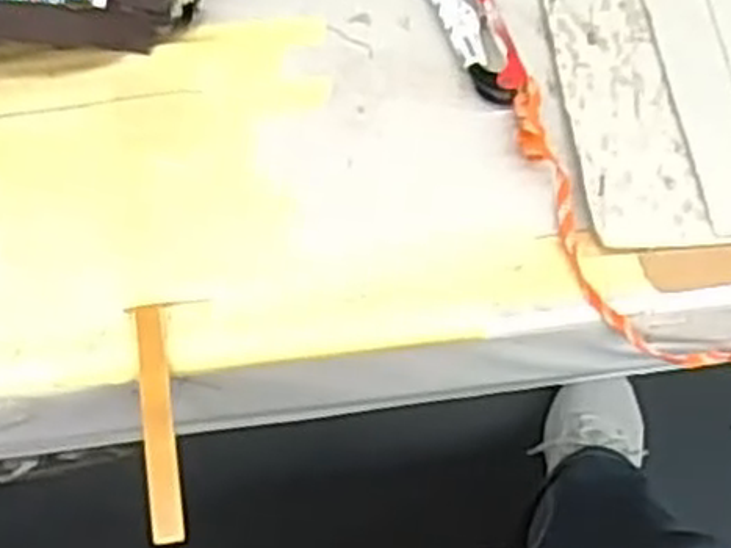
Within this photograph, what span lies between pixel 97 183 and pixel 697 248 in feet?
0.685

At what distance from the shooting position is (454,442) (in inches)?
43.00

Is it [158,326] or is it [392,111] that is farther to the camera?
[392,111]

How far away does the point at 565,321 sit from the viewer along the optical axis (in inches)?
14.57

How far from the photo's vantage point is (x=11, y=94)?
0.396 meters

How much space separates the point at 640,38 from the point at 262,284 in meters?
0.171

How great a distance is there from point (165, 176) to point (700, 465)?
34.22 inches

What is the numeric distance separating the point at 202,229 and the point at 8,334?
73mm

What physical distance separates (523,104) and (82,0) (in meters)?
0.158

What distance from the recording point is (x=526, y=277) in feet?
1.226

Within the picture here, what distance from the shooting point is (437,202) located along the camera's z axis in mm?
387

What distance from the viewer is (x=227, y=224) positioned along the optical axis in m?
0.381

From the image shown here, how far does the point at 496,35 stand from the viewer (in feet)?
1.344

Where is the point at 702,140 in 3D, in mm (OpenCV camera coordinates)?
(121, -48, 399)

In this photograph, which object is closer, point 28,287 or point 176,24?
point 28,287

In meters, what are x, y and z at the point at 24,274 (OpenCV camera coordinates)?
(-0.114, 0.001, 0.369)

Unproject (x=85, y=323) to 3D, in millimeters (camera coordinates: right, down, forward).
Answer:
(-93, 17, 363)

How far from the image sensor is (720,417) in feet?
3.638

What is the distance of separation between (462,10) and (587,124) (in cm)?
6.4

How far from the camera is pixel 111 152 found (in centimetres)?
39.0
